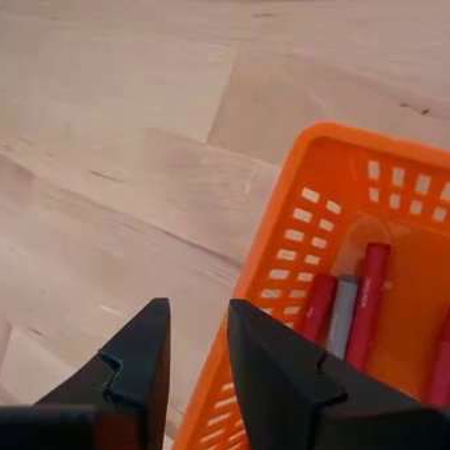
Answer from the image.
how far ahead of the gripper tips is the bin at [432, 305] along its axis
Answer in millimeters.
Answer: 40
How much left-right adjustment before the fingers are lined up with the bin at [432, 305] (millimeters)?
Answer: right: 86
